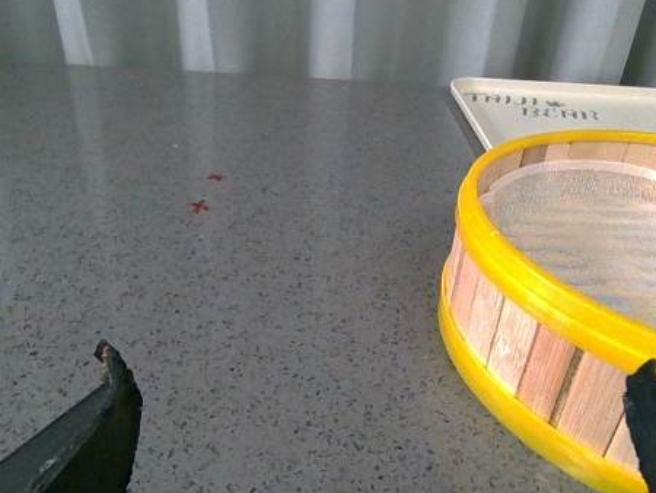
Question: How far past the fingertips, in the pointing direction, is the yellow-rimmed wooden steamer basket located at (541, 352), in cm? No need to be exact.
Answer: 9cm.

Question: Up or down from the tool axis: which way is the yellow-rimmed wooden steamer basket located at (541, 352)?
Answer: Down.

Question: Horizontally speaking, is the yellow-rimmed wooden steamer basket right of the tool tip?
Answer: Yes.

